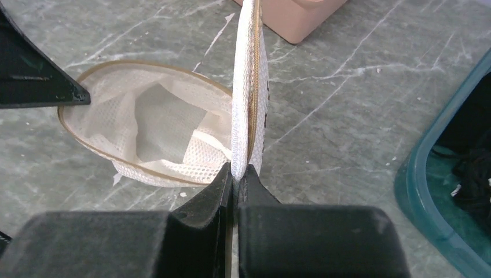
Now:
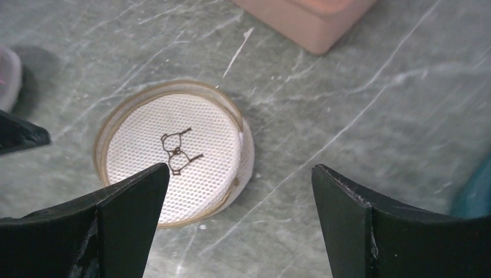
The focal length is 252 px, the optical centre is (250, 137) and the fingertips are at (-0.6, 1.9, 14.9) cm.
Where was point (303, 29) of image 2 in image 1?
[283, 18]
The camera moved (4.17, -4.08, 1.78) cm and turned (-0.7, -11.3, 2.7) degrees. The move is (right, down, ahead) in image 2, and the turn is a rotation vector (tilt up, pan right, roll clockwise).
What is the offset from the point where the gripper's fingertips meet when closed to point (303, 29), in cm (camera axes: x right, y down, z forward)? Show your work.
Same point in image 1: (283, 18)
Lens distortion: small
Corrected for the turn = (283, 18) rotated by (0.7, 11.3, -2.7) degrees = (330, 6)
Disparity in x = 330 - 303 = 27 px
Pixels from centre = 330 - 250 = 80 px
Depth = (focal length · move right - pixels from centre · move ahead) / disparity = (252 · 4.17 - 80 · 1.78) / 27 = (1050.84 - 142.4) / 27 = 908.44 / 27 = 33.6 cm
Right of the camera = (x - centre x) · depth / focal length = (303 - 250) · 33.6 / 252 = 7.1 cm
Down from the camera = (y - centre y) · depth / focal length = (29 - 137) · 33.6 / 252 = -14.4 cm
From the fingertips = (right, down, depth) - fingertips = (7.1, -14.4, 33.6) - (-0.6, 1.9, 14.9) = (7.7, -16.3, 18.7) cm
Between the fingers? no
